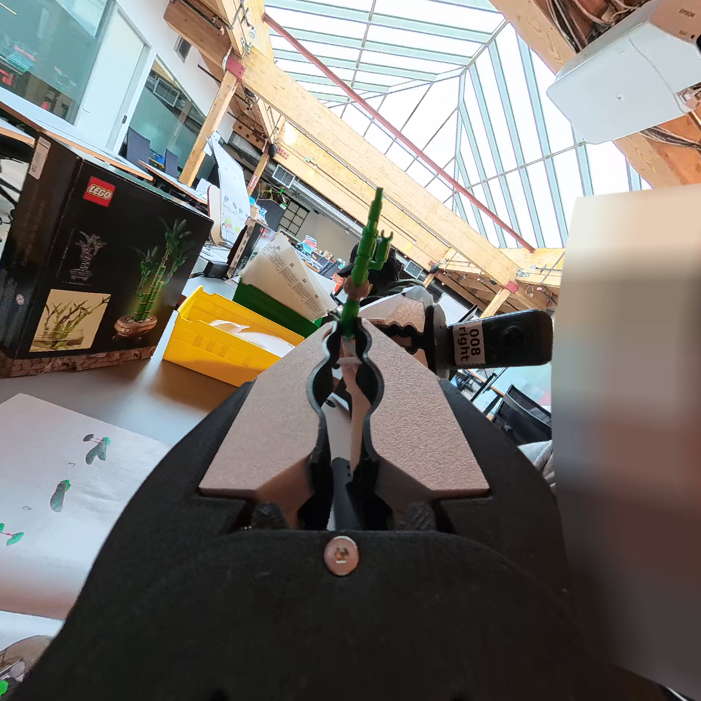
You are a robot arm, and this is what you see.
Between point (420,451) and the green bin near (273,303), the greater distance from the camera belongs to the green bin near (273,303).
A string stretched from the lego box near (95,265) to the green lego stalk near (365,261) would measure 38.0 centimeters.
From the viewpoint of this photo, the green lego stalk near (365,261) is 13.4 centimeters away.
Seen from the camera, the lego box near (95,265) lies at a depth of 34.8 centimeters.
The distance from the camera to the yellow bin near (227,341) is 54.3 centimeters.
Point (14,700) sits 4.0 centimeters from the camera.
